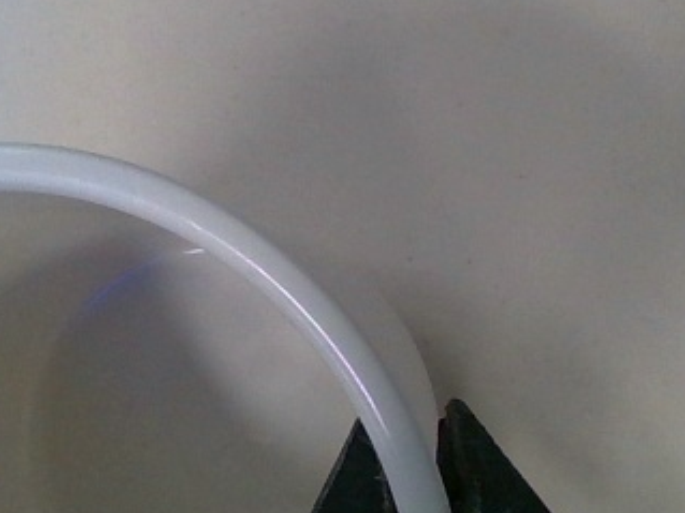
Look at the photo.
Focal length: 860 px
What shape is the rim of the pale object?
Curved, like part of a circle
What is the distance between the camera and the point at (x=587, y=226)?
17.3 centimetres
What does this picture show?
A close-up of dark gripper tips on either side of the edge of a pale, glossy-rimmed container on a plain light surface.
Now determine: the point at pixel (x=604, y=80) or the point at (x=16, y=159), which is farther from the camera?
the point at pixel (x=604, y=80)
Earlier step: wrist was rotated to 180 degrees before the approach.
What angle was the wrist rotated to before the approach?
The wrist was rotated to 180 degrees.
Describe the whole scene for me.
A whitish container with a thick, shiny rim sits on a plain beige-grey surface, partly cut off at the left and bottom. Two dark pointed gripper tips show at the bottom, one on each side of the rim. Soft shadows fall across the surface and inside the container.
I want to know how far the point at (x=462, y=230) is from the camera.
17.5 centimetres
